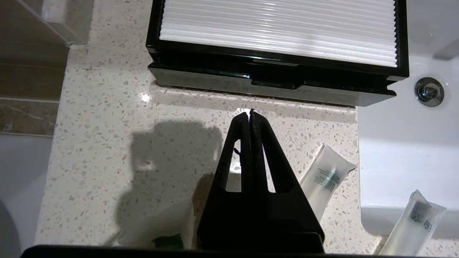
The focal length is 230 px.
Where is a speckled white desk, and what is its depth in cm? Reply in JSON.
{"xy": [107, 118], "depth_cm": 23.3}
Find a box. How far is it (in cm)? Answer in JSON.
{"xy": [275, 77], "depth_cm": 19.9}
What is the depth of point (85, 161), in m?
0.225
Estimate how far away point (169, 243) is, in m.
0.196
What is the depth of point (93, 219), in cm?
21.8
